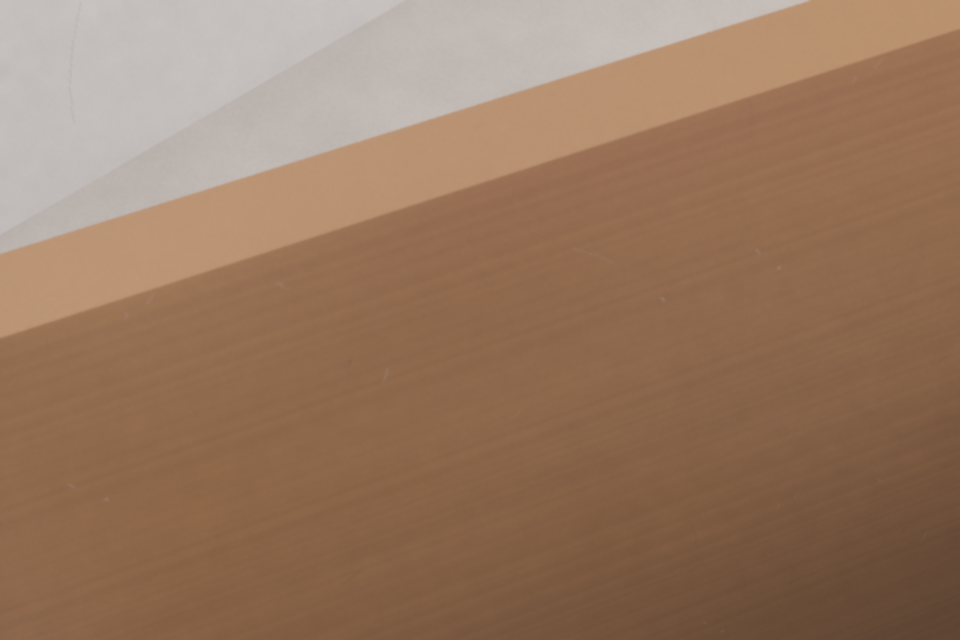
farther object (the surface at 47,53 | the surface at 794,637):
The surface at 47,53.
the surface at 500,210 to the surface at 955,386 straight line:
12 cm.
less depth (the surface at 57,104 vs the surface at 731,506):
The surface at 731,506.
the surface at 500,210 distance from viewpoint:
31 cm.
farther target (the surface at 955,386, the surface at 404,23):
The surface at 404,23.
